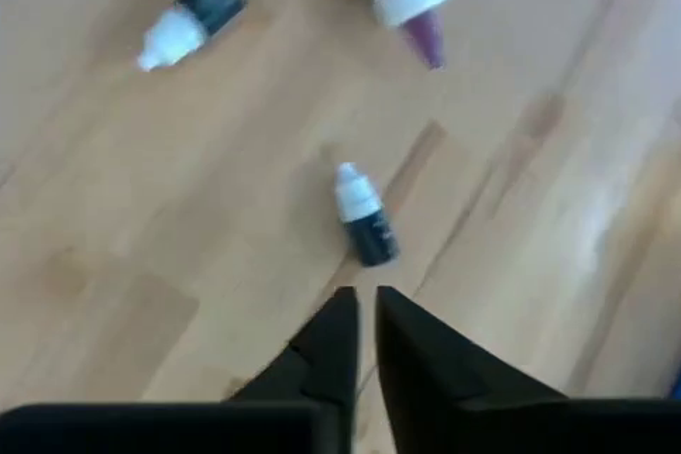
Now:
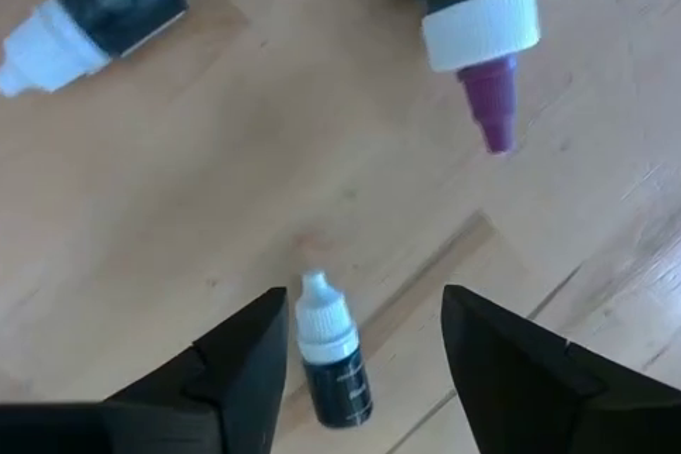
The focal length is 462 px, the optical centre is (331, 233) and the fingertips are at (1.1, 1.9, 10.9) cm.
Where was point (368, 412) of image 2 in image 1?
[397, 251]
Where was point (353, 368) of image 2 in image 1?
[382, 218]
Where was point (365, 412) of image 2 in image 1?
[395, 251]
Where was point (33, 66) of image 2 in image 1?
[162, 49]
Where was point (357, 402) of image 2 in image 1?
[388, 243]
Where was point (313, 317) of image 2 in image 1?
[349, 188]
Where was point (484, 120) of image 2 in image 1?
[423, 46]
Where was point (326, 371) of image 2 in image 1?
[364, 222]
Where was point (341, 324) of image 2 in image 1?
[367, 190]
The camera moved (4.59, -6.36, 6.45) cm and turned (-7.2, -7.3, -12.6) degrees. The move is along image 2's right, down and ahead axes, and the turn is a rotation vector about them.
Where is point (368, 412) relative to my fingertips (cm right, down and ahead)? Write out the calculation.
Match in image 1: (397, 251)
Lens distortion: small
With the camera's turn undone = (397, 251) rotated by (7.2, 7.3, 12.6) degrees = (459, 214)
Parallax in y = 214 - 412 = -198 px
Pixels from centre = 214 - 233 = -19 px
Depth = (focal length * move down - pixels from centre * move ahead) / parallax = (462 * (-6.36) - (-19) * 6.45) / (-198) = (-2938.32 - (-122.55)) / (-198) = -2815.77 / (-198) = 14.2 cm
Right of the camera = (x - centre x) * depth / focal length = (368 - 331) * 14.2 / 462 = 1.1 cm
Down from the camera = (y - centre y) * depth / focal length = (412 - 233) * 14.2 / 462 = 5.5 cm
Offset = (right, down, depth) - fingertips = (1.1, 5.5, 14.2) - (1.1, 1.9, 10.9) = (0.0, 3.6, 3.3) cm
Between the fingers? no
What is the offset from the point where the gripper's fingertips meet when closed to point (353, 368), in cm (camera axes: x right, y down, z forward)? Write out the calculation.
Match in image 1: (382, 218)
Lens distortion: small
With the camera's turn undone = (382, 218) rotated by (7.2, 7.3, 12.6) degrees = (452, 177)
Parallax in y = 177 - 368 = -191 px
Pixels from centre = 177 - 233 = -56 px
Depth = (focal length * move down - pixels from centre * move ahead) / parallax = (462 * (-6.36) - (-56) * 6.45) / (-191) = (-2938.32 - (-361.2)) / (-191) = -2577.12 / (-191) = 13.5 cm
Right of the camera = (x - centre x) * depth / focal length = (353 - 331) * 13.5 / 462 = 0.6 cm
Down from the camera = (y - centre y) * depth / focal length = (368 - 233) * 13.5 / 462 = 3.9 cm
Offset = (right, down, depth) - fingertips = (0.6, 3.9, 13.5) - (1.1, 1.9, 10.9) = (-0.5, 2.0, 2.6) cm
Between the fingers? no
